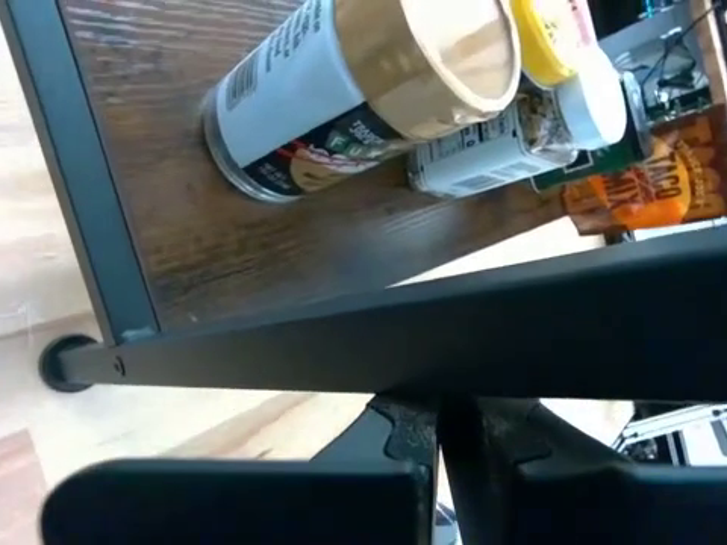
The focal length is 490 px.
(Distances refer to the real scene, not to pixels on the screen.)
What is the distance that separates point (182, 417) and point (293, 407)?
7.8 centimetres

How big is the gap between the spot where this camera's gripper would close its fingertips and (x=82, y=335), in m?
0.23

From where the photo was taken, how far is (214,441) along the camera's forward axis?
306 mm

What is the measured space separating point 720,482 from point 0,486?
296 millimetres

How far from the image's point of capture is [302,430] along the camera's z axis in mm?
348

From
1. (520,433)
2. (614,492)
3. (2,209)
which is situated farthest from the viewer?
(2,209)

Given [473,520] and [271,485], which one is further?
[473,520]

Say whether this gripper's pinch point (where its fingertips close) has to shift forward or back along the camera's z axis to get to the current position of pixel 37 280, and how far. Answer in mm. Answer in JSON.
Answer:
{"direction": "forward", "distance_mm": 149}

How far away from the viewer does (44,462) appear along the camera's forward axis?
249mm

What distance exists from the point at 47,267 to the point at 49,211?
0.03m

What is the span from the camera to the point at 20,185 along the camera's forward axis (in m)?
0.26

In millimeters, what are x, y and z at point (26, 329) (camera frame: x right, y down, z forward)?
(-169, 29, 252)

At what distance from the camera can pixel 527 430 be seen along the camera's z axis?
6.4cm

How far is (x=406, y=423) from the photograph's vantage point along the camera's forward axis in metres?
0.07

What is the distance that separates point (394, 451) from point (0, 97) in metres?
0.30

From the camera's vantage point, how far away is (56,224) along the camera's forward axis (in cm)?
26.7

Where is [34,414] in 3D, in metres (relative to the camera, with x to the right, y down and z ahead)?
(-0.164, 0.071, 0.249)

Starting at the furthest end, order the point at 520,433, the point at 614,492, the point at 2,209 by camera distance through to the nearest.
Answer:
the point at 2,209 → the point at 520,433 → the point at 614,492

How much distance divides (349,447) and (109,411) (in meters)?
0.26

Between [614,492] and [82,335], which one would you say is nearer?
[614,492]

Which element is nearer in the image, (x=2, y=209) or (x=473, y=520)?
(x=473, y=520)

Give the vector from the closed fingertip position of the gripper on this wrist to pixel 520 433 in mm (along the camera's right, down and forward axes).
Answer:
(6, 1, -46)

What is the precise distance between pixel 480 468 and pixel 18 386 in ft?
0.85

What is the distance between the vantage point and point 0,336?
9.64 inches

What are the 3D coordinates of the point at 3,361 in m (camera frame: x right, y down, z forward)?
(-0.175, 0.043, 0.244)

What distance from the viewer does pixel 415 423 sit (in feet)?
0.22
